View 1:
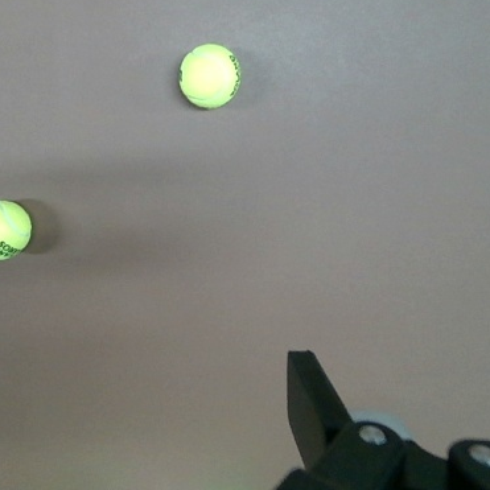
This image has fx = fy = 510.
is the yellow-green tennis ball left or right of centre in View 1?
Left

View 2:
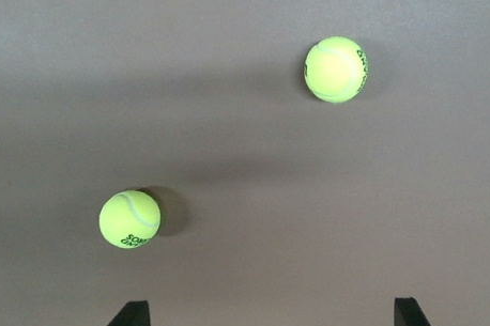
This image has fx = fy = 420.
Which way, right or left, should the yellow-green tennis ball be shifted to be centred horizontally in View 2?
Left

